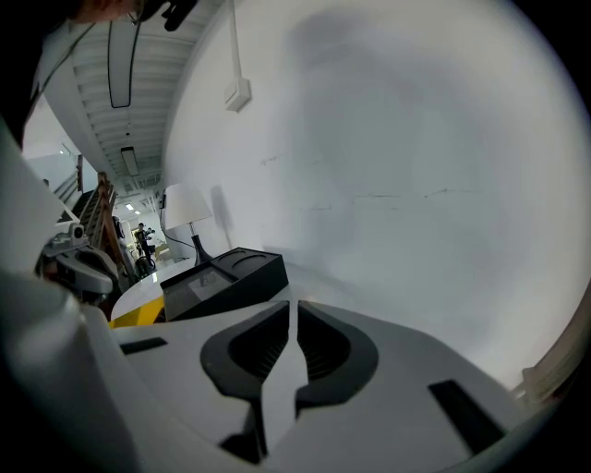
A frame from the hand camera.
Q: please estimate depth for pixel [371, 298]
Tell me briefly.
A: In this image, the depth of pixel [371, 298] is roughly 288 millimeters.
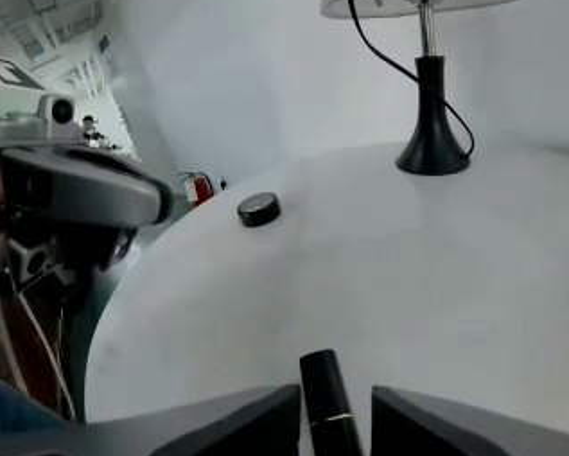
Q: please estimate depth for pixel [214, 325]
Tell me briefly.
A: In this image, the depth of pixel [214, 325] is roughly 201 millimeters.
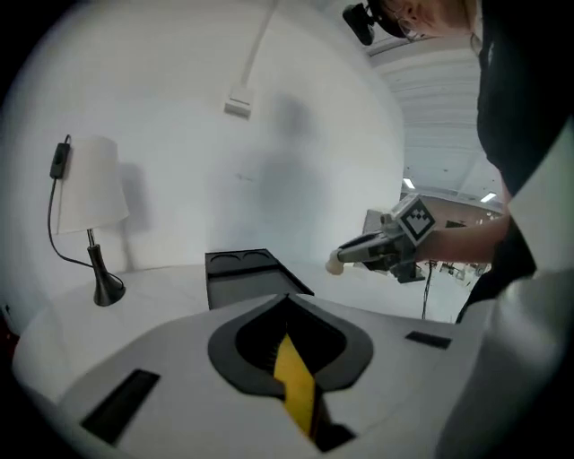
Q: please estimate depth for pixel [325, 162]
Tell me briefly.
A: In this image, the depth of pixel [325, 162] is roughly 634 millimeters.
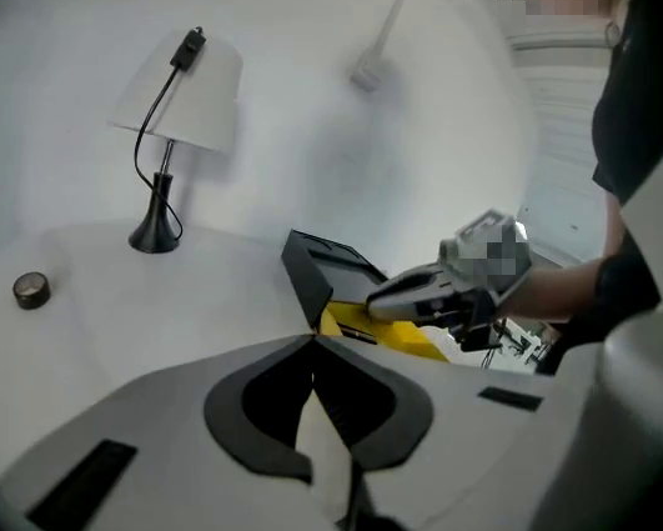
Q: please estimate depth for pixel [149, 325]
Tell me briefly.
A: In this image, the depth of pixel [149, 325] is roughly 158 millimeters.
